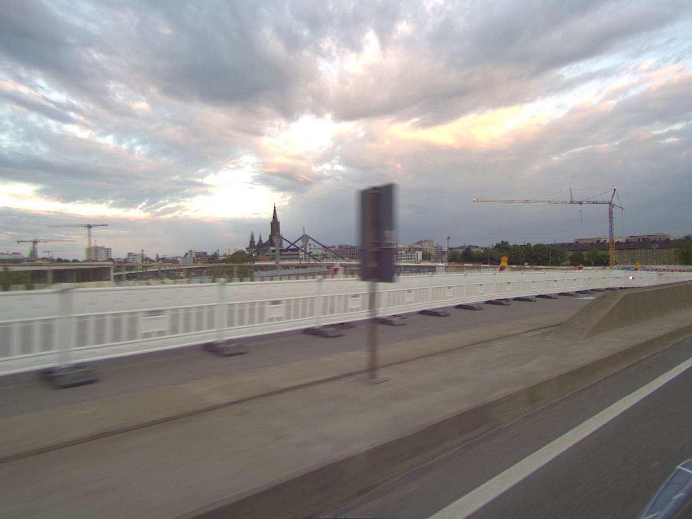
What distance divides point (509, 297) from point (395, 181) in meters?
13.1

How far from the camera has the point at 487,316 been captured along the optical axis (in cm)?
1113

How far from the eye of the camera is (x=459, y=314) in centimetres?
1159

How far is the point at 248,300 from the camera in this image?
725 cm

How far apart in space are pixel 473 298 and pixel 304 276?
24.8 ft

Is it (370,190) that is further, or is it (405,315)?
(405,315)

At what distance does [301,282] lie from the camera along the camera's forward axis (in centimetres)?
813

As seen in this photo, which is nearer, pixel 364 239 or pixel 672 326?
pixel 364 239

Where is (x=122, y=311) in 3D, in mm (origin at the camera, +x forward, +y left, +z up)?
(5719, 2983, -660)

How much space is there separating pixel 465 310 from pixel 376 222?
9.00 metres

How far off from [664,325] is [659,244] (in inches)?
1816

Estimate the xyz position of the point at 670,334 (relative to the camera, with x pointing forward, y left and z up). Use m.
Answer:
(7.09, -5.33, -1.18)

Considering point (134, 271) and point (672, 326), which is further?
point (134, 271)

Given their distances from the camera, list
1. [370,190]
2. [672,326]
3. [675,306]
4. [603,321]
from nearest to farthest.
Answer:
[370,190]
[603,321]
[672,326]
[675,306]

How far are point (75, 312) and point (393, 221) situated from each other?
4.10 meters

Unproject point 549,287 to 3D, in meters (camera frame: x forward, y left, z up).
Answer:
(17.96, -8.50, -1.12)

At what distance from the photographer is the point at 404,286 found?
10713 millimetres

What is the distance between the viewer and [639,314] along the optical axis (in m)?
8.09

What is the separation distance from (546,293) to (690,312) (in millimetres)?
8685

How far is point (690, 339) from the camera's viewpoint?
7619 mm

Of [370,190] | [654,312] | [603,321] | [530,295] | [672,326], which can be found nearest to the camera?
[370,190]

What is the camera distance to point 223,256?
6314 cm

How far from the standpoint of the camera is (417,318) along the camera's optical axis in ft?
34.7
